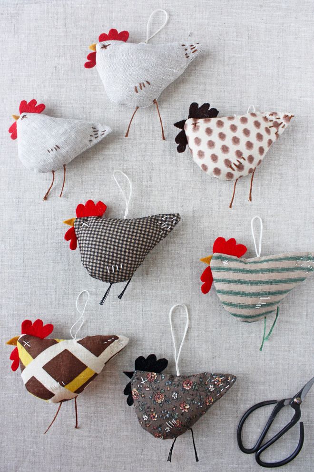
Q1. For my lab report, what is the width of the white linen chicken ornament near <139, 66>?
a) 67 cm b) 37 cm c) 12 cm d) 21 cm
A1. c) 12 cm

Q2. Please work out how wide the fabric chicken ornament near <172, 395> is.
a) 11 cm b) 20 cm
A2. a) 11 cm

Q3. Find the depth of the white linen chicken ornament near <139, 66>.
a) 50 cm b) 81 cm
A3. a) 50 cm

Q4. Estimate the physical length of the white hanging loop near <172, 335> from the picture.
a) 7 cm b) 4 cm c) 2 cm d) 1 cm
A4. a) 7 cm

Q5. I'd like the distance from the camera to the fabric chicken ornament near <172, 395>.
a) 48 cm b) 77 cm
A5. a) 48 cm

